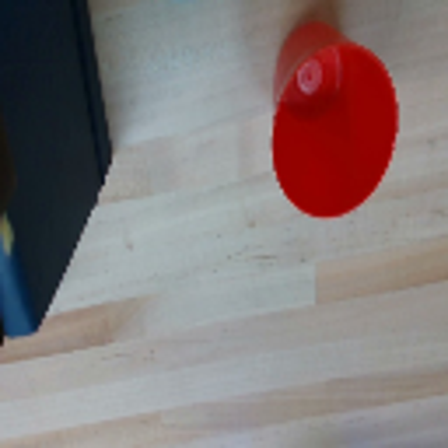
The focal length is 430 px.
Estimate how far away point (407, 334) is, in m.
0.406
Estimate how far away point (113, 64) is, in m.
0.319
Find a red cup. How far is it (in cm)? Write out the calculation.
Location: (337, 120)
Opposite edges: (274, 119), (397, 119)
Size in the image = 397 − 274 = 123 px
Physical size ≈ 8.7 cm
Depth = focal length × physical size / size in the image = 430 × 8.7 / 123 = 30.4 cm
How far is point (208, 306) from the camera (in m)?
0.394
